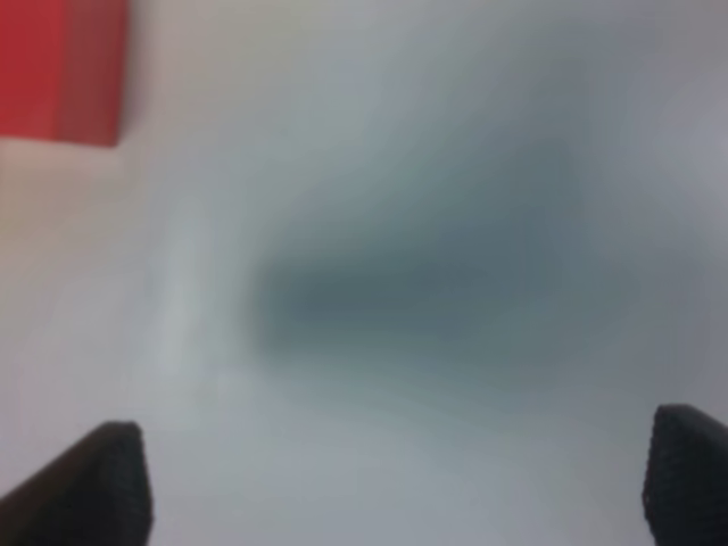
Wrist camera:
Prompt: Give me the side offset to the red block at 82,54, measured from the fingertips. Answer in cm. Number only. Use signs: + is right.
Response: -7.1

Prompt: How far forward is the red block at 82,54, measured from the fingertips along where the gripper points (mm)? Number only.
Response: 85

